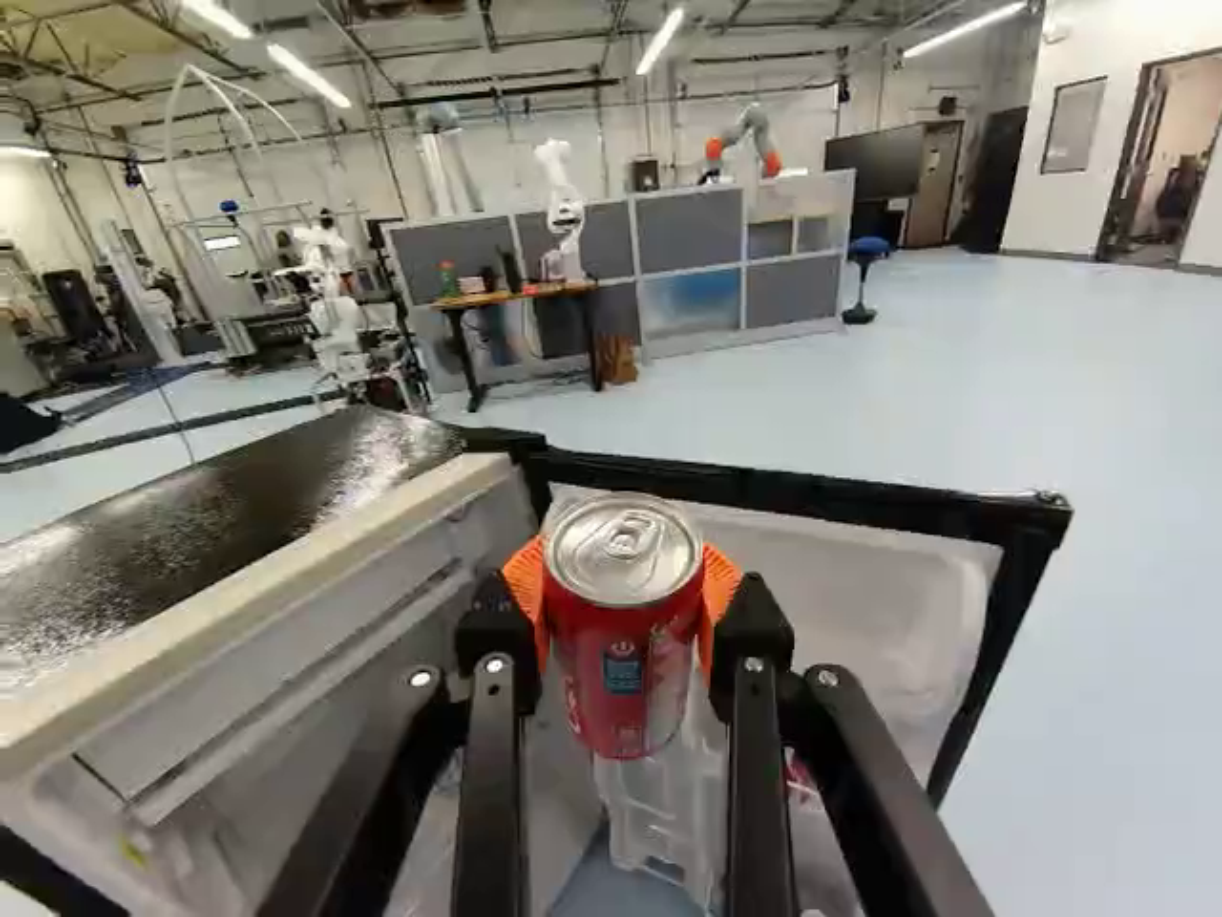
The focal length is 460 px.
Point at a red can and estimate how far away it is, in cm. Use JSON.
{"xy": [621, 553], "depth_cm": 15.7}
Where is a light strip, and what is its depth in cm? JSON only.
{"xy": [965, 29], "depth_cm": 647.0}
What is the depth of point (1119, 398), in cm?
231.4
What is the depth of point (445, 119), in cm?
306.4
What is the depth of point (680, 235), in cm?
347.6
